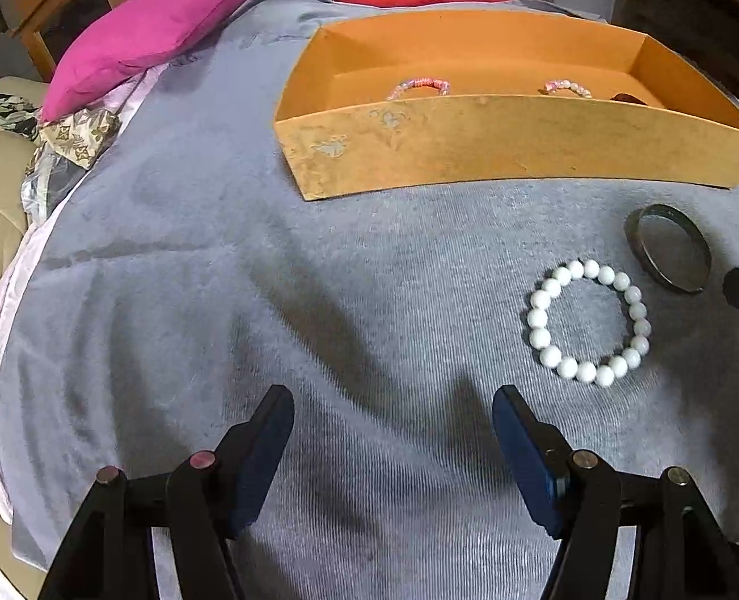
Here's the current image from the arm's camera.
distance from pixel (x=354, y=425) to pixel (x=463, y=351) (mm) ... 58
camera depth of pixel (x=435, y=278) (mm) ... 170
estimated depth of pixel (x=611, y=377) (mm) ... 122
